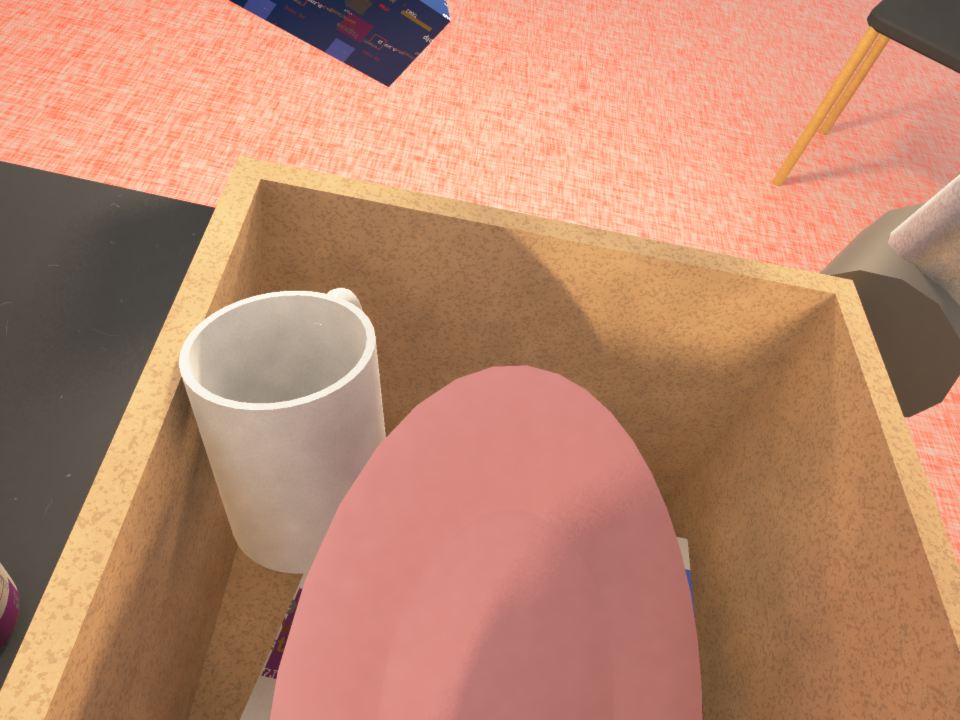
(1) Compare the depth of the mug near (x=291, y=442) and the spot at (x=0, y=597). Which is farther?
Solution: spot at (x=0, y=597)
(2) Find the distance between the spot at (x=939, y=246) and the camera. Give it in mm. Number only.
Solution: 365
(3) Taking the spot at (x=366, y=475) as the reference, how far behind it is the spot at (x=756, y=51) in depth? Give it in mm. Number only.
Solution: 2257
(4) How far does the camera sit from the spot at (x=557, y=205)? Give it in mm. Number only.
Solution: 1724
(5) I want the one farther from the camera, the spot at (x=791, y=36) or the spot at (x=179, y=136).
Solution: spot at (x=791, y=36)
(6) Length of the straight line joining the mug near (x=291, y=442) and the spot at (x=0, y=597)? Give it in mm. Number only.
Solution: 233
